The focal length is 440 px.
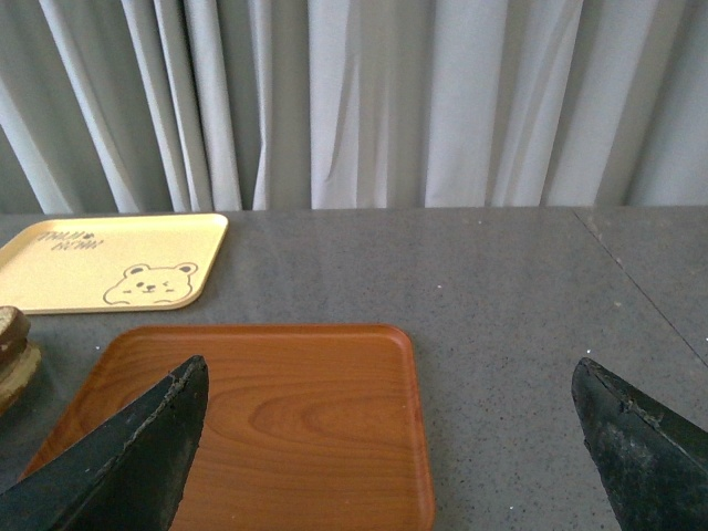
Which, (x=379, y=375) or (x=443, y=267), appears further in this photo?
(x=443, y=267)

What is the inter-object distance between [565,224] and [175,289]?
56.0cm

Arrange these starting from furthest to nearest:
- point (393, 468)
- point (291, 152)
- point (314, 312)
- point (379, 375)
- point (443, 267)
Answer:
point (291, 152), point (443, 267), point (314, 312), point (379, 375), point (393, 468)

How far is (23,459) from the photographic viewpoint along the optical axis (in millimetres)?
353

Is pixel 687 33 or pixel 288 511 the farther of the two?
pixel 687 33

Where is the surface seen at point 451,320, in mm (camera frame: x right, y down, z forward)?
(107, 54, 484)

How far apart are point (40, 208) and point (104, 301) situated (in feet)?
1.13

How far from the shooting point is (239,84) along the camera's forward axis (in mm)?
617

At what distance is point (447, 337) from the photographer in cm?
46.0

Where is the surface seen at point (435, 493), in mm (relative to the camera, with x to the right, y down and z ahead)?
(60, 165, 324)

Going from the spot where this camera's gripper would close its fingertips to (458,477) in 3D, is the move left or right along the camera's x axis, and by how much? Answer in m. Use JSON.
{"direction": "right", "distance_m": 0.072}

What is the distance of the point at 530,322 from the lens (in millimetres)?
479

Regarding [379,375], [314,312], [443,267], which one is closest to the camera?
[379,375]

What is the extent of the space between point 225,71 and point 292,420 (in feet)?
1.58

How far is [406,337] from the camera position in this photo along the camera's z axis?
0.44 meters

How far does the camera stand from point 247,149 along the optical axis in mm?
672

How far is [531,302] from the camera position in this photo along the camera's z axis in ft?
1.67

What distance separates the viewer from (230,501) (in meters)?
0.32

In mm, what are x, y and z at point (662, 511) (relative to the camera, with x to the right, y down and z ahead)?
(52, 41, 74)

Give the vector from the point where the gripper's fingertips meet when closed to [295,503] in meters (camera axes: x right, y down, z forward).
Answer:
(-0.050, 0.146, 0.217)

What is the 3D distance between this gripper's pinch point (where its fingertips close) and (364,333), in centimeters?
36.3

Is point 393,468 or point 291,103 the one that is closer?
point 393,468

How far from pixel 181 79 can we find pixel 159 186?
19.6 centimetres

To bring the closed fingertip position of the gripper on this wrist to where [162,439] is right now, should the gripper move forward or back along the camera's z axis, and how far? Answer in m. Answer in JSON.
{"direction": "back", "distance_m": 0.022}

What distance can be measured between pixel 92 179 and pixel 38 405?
1.469ft

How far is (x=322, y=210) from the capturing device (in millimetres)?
708

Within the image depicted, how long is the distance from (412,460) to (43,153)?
0.70m
